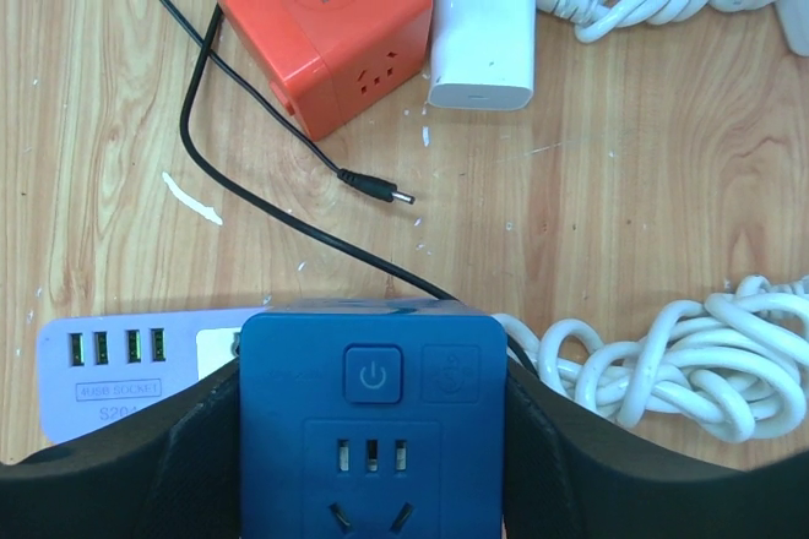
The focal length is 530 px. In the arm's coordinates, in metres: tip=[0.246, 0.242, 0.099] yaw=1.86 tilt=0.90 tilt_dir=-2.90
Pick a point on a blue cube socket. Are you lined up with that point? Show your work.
Blue cube socket: at (374, 374)
Going straight down, the gripper lands at: (376, 360)
Error right in the image ≈ -0.002 m
Error up in the image ≈ 0.002 m
Image right, in the arm's axes = (cos(yaw), sin(yaw)) = (cos(1.86), sin(1.86)) = (-0.285, 0.958)
Image up, in the arm's axes = (-sin(yaw), cos(yaw)) = (-0.958, -0.285)
Move = error right · image right + error up · image up = -0.002 · (-0.285, 0.958) + 0.002 · (-0.958, -0.285) = (-0.001, -0.002) m
Target = tip + move = (0.246, 0.242) + (-0.001, -0.002) = (0.245, 0.240) m
Length of the move = √((-0.001)² + (-0.002)²) = 0.002 m
Lined up (within 0.02 m)? 0.002 < 0.02, so yes
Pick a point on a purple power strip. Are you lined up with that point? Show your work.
Purple power strip: at (118, 360)
Going straight down, the gripper lands at: (376, 360)
Error right in the image ≈ -0.097 m
Error up in the image ≈ -0.007 m
Image right, in the arm's axes = (cos(yaw), sin(yaw)) = (cos(1.86), sin(1.86)) = (-0.285, 0.958)
Image up, in the arm's axes = (-sin(yaw), cos(yaw)) = (-0.958, -0.285)
Move = error right · image right + error up · image up = -0.097 · (-0.285, 0.958) + (-0.007) · (-0.958, -0.285) = (0.034, -0.091) m
Target = tip + move = (0.246, 0.242) + (0.034, -0.091) = (0.280, 0.151) m
Length of the move = √(0.034² + (-0.091)²) = 0.097 m
Lined up (within 0.02 m)? 0.097 ≥ 0.02, so no
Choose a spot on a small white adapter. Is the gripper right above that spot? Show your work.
Small white adapter: at (483, 37)
Going straight down, the gripper lands at: (376, 360)
Error right in the image ≈ 0.042 m
Error up in the image ≈ 0.121 m
Image right, in the arm's axes = (cos(yaw), sin(yaw)) = (cos(1.86), sin(1.86)) = (-0.285, 0.958)
Image up, in the arm's axes = (-sin(yaw), cos(yaw)) = (-0.958, -0.285)
Move = error right · image right + error up · image up = 0.042 · (-0.285, 0.958) + 0.121 · (-0.958, -0.285) = (-0.128, 0.006) m
Target = tip + move = (0.246, 0.242) + (-0.128, 0.006) = (0.118, 0.248) m
Length of the move = √((-0.128)² + 0.006²) = 0.128 m
Lined up (within 0.02 m)? 0.128 ≥ 0.02, so no
